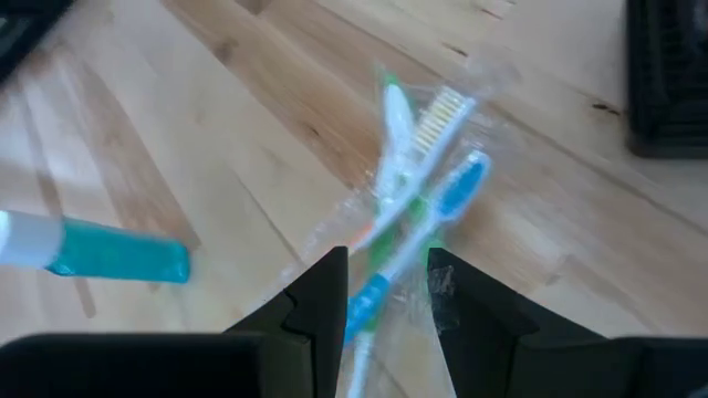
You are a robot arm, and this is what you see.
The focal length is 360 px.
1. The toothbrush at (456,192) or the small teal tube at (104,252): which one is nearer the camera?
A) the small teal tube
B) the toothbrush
B)
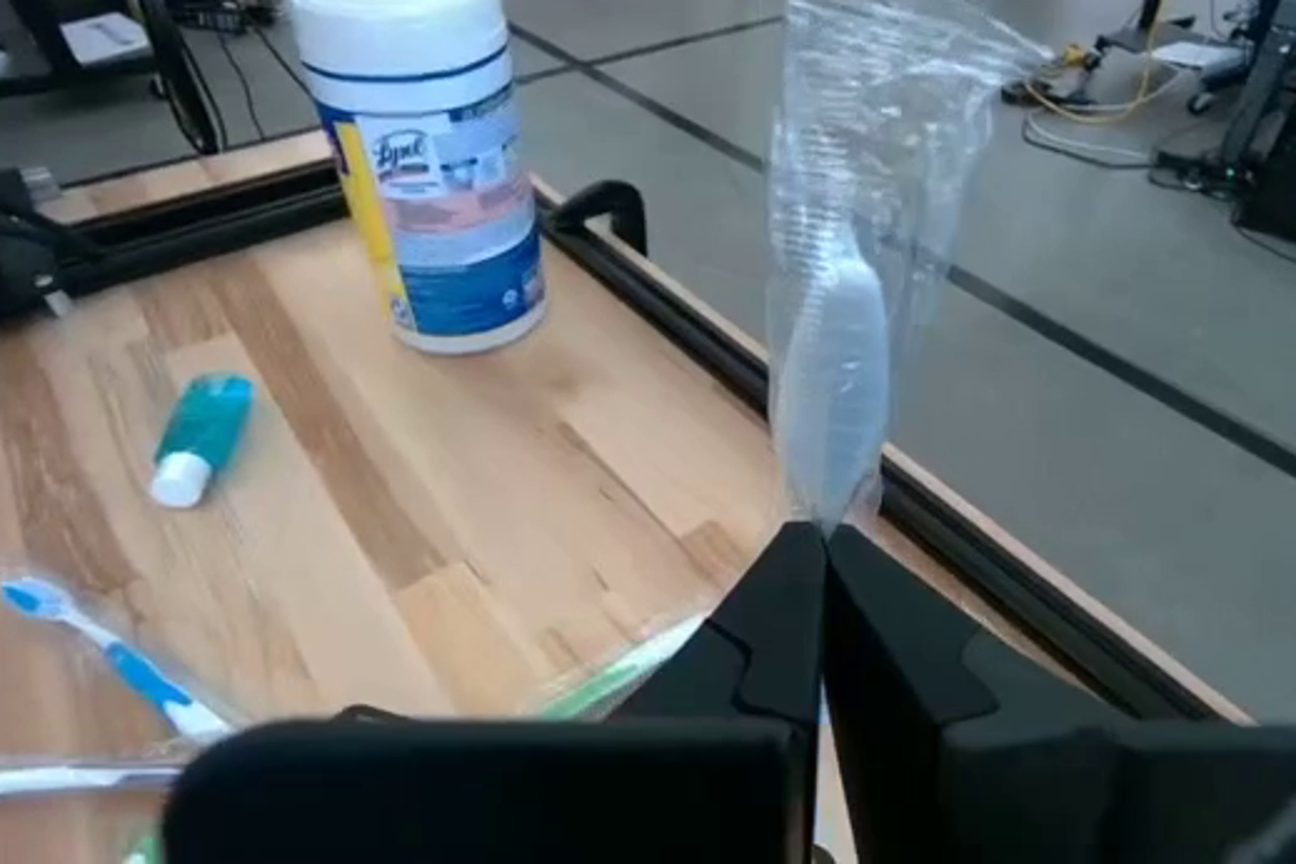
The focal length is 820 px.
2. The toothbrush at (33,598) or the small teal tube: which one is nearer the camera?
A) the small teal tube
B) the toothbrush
B)
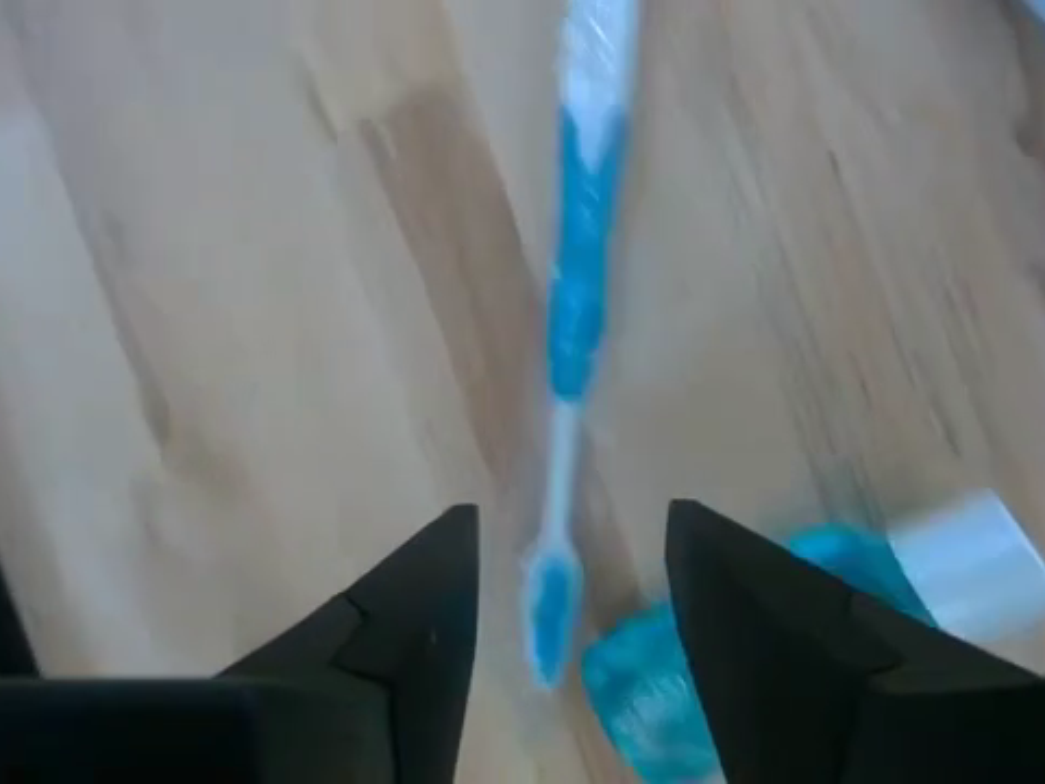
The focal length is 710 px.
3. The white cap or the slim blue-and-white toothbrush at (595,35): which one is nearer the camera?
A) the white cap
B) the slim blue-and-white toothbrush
A)
